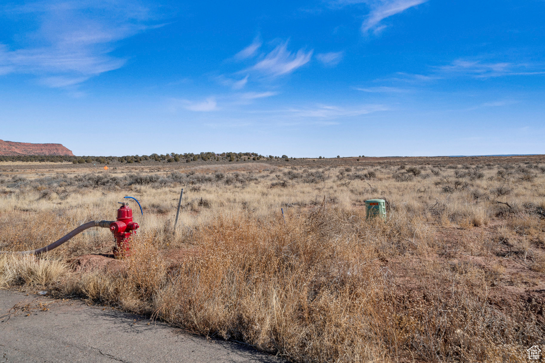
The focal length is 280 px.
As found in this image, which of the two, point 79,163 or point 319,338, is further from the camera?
point 79,163

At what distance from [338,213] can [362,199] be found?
597 centimetres

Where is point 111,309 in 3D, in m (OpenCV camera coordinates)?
(-2.01, 1.60, 3.49)

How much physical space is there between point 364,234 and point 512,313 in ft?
10.5

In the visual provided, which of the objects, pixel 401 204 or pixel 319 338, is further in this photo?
pixel 401 204

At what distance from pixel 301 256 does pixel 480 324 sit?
2422 millimetres

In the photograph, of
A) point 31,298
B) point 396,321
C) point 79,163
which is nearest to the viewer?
point 396,321

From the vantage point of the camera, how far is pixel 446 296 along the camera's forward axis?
11.7 feet

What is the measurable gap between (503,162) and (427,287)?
55825 mm

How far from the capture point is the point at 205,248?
4.48 m

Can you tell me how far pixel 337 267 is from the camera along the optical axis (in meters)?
4.21

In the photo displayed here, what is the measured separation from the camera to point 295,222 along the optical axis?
18.8ft

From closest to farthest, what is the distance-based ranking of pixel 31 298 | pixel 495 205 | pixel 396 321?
pixel 396 321 < pixel 31 298 < pixel 495 205

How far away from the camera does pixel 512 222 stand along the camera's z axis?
25.9 feet

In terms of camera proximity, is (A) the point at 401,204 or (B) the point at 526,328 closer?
(B) the point at 526,328

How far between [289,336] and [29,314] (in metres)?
3.09

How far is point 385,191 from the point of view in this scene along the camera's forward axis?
15820 millimetres

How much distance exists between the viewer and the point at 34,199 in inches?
541

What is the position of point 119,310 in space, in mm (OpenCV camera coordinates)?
(-1918, 1616, 3486)

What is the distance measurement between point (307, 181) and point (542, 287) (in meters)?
19.0

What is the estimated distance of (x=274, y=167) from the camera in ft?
153

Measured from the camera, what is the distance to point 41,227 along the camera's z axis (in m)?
6.04

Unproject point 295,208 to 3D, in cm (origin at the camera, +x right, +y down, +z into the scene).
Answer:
(88, 103, 1055)
